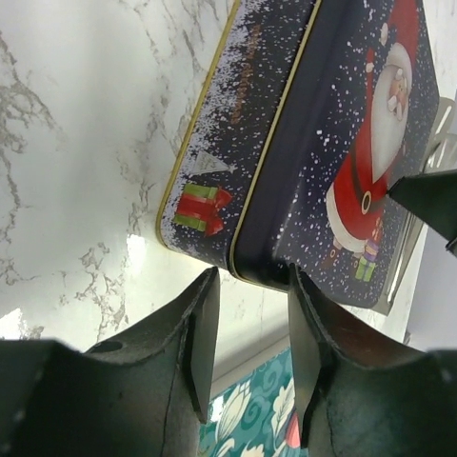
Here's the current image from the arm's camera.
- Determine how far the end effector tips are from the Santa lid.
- The fingertips are 14.8 centimetres from the Santa lid.
